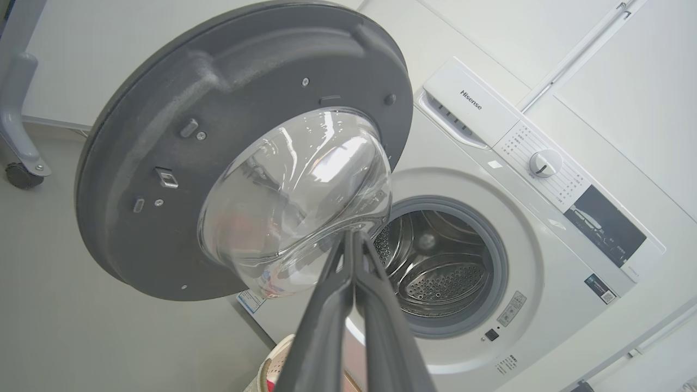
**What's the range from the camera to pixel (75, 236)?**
20.3 in.

